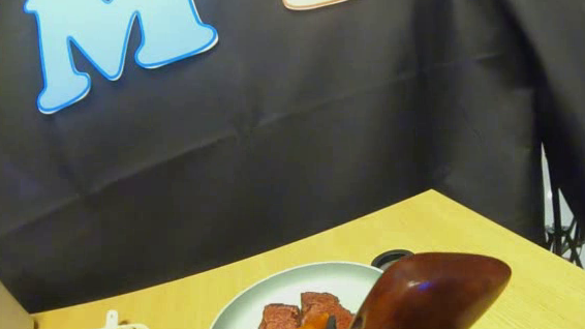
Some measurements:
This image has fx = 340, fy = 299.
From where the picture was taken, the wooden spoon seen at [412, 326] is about 0.058 m away.
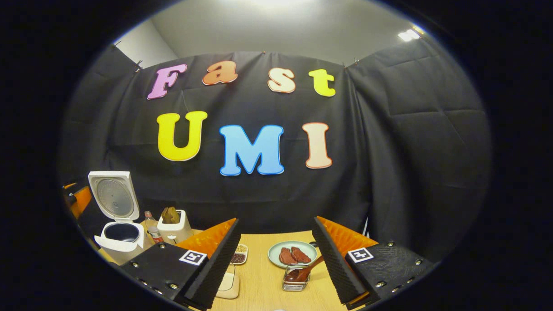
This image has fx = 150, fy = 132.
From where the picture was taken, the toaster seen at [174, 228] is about 0.381 m away.
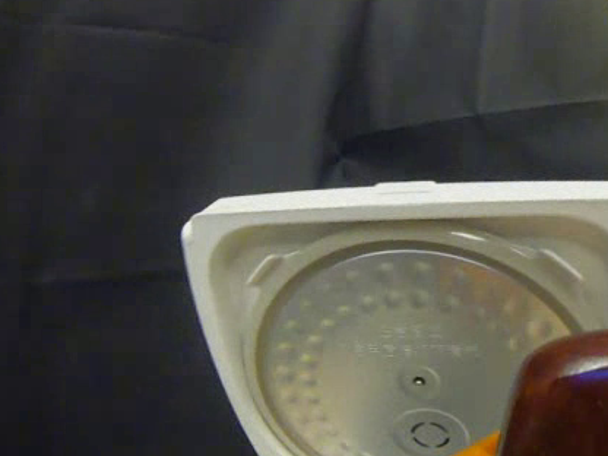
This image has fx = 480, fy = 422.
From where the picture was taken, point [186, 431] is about 0.920 m away.
